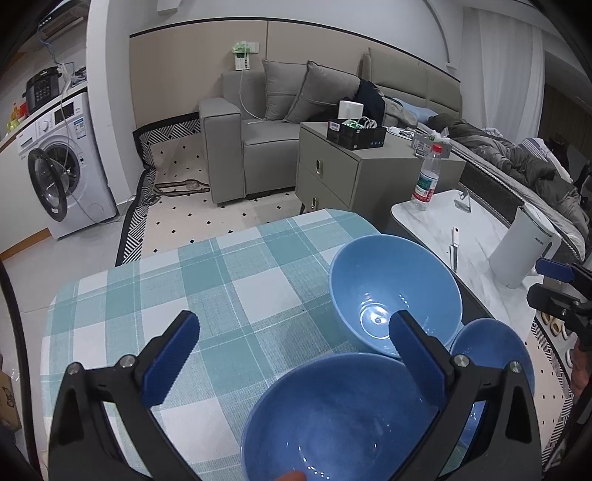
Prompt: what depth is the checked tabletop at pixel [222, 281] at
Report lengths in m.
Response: 0.324 m

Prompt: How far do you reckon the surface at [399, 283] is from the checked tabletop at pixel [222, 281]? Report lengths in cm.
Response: 25.5 cm

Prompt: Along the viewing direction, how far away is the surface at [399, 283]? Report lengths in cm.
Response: 28.9 cm

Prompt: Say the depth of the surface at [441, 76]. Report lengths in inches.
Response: 69.7 in

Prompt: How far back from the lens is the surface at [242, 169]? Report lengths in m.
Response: 1.116 m

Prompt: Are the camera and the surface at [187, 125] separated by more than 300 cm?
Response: nope

